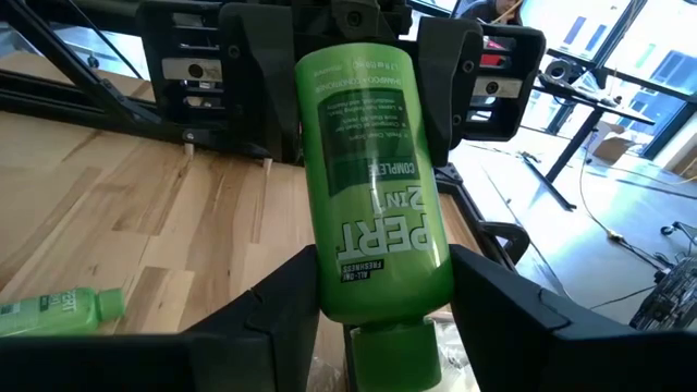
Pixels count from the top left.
Which is farther away in this picture, pixel <634, 288> or pixel <663, 215>? Use a full sentence.
Answer:
Comparing pixel <634, 288> with pixel <663, 215>, the object at greater depth is pixel <663, 215>.
Which is farther away in this picture, pixel <427, 260> or pixel <540, 207>? Use a full sentence.
Answer:
Comparing pixel <427, 260> with pixel <540, 207>, the object at greater depth is pixel <540, 207>.
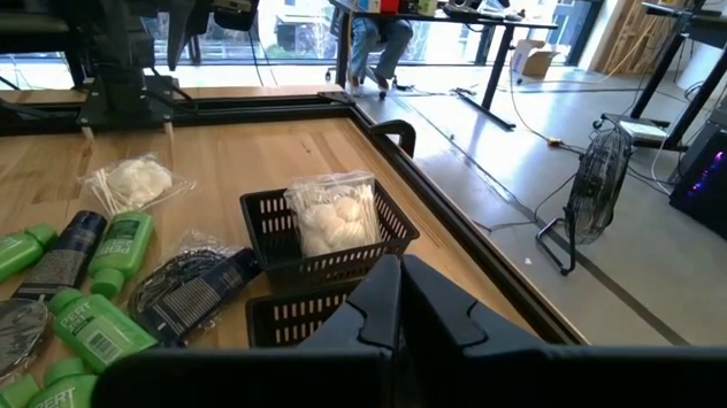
Which is farther away in this picture, pixel <190, 212> or pixel <382, 271>? Use a full sentence.
Answer:
Comparing pixel <190, 212> with pixel <382, 271>, the object at greater depth is pixel <190, 212>.
Which is farther away in this picture, pixel <454, 125> or pixel <157, 323>? Use a full sentence.
Answer:
Comparing pixel <454, 125> with pixel <157, 323>, the object at greater depth is pixel <454, 125>.
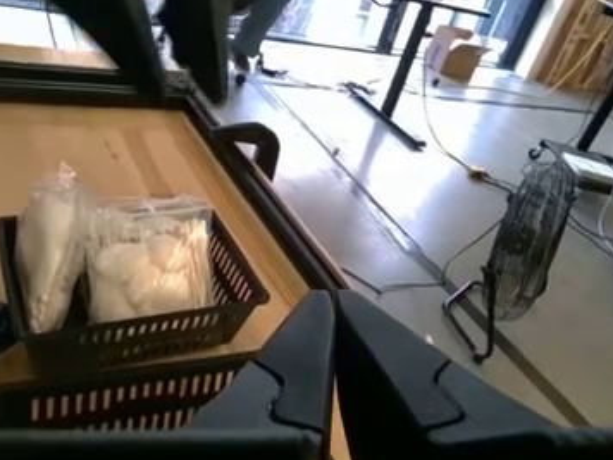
Which is farther away in this picture, pixel <541, 321> or pixel <588, 31>? Use a full sentence.
Answer:
Comparing pixel <541, 321> with pixel <588, 31>, the object at greater depth is pixel <588, 31>.
Which is farther away in this picture, pixel <40, 95> or pixel <569, 328>? Use a full sentence.
Answer:
Comparing pixel <40, 95> with pixel <569, 328>, the object at greater depth is pixel <569, 328>.
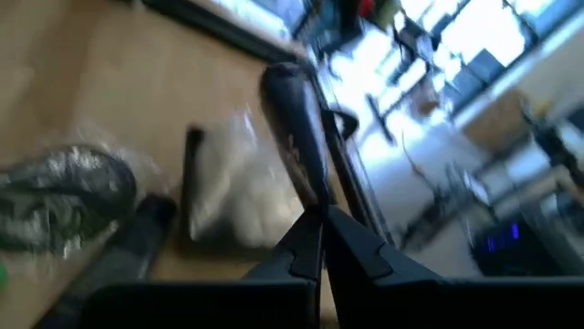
Which is farther away in this picture, pixel <465, 216> or pixel <66, 178>? Use a full sentence.
Answer:
Comparing pixel <465, 216> with pixel <66, 178>, the object at greater depth is pixel <465, 216>.
Which is farther away in this picture, pixel <156, 218> or pixel <360, 157>? Use a full sentence.
Answer:
Comparing pixel <156, 218> with pixel <360, 157>, the object at greater depth is pixel <360, 157>.
